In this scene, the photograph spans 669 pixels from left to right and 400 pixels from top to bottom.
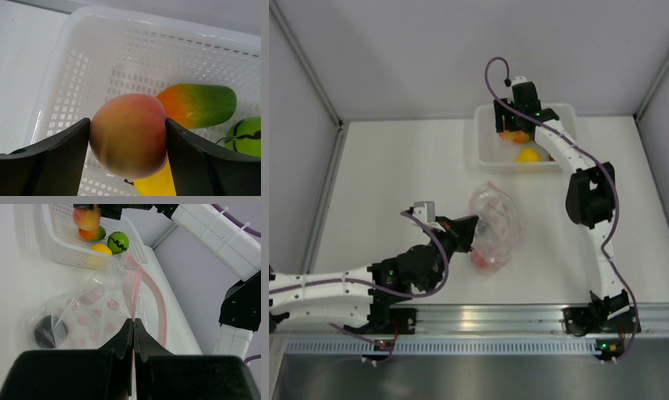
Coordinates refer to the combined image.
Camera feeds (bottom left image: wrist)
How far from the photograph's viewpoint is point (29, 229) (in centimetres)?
45.2

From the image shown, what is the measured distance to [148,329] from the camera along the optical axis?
1.763ft

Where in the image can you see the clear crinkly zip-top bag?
(87, 308)

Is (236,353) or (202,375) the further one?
(236,353)

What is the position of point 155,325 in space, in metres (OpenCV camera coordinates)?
(0.083, 0.083, 0.574)

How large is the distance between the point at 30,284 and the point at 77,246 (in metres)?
0.142

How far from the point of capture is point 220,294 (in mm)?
674

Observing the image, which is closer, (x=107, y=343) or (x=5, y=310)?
(x=107, y=343)

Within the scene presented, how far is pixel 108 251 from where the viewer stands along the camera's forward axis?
504 millimetres

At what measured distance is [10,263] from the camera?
0.368 meters

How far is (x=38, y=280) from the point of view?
0.390 meters

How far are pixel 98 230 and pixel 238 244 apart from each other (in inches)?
17.46

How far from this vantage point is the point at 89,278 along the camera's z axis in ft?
1.627

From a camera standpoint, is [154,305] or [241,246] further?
[154,305]

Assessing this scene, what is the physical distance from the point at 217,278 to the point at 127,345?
0.716 metres

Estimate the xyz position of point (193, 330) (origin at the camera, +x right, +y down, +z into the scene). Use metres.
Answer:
(0.289, 0.130, 0.749)

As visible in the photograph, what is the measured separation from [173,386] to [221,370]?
1.0cm

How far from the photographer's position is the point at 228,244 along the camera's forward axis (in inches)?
10.50
